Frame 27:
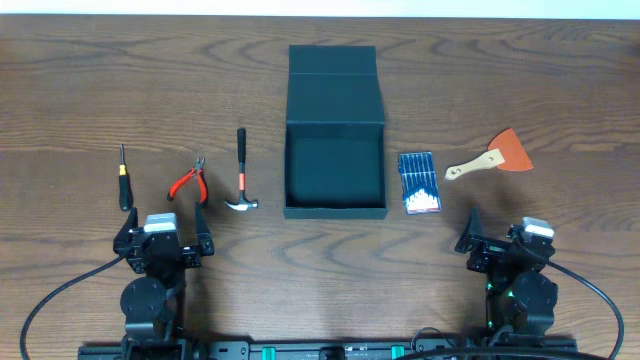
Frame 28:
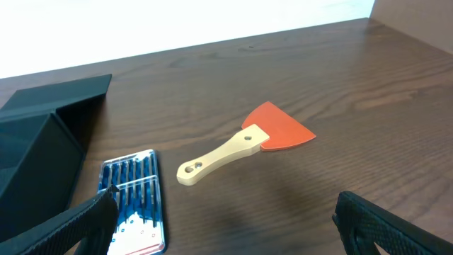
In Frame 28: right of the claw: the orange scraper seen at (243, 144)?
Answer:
yes
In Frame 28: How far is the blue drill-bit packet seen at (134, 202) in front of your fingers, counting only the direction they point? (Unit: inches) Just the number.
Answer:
5.2
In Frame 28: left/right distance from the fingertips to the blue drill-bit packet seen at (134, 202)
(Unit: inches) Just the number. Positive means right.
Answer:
-4.1
